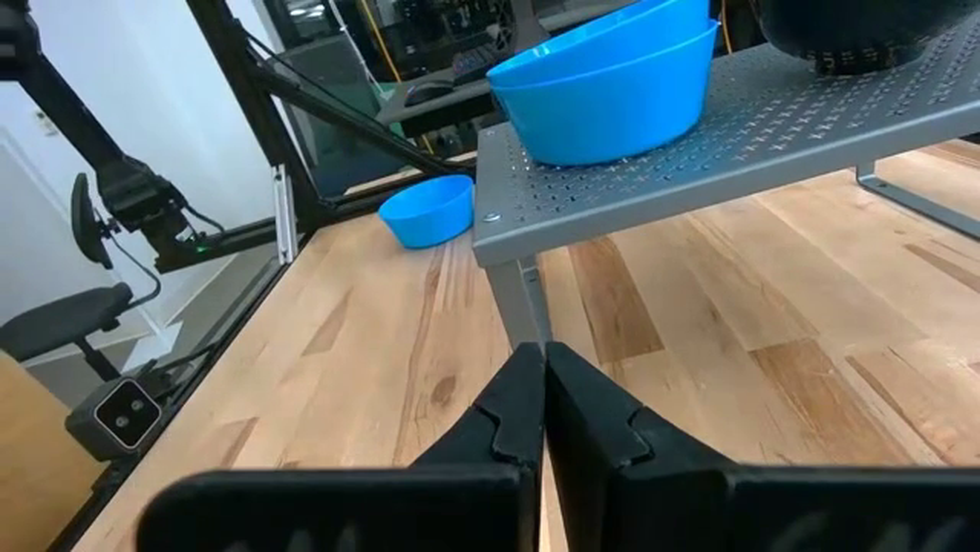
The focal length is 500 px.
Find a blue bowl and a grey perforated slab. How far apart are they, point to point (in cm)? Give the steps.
Blue bowl: pixel (601, 115), depth ≈ 23.2 cm
Grey perforated slab: pixel (793, 124), depth ≈ 22.9 cm
Gap across the image ≈ 8.9 cm
Depth gap = 23.2 - 22.9 = 0.3 cm
Distance = √(gap across the image² + depth gap²) = √(8.9² + 0.3²) = 8.9 cm
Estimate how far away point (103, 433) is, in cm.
37.1
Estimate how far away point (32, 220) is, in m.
1.929
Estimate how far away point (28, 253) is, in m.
1.989
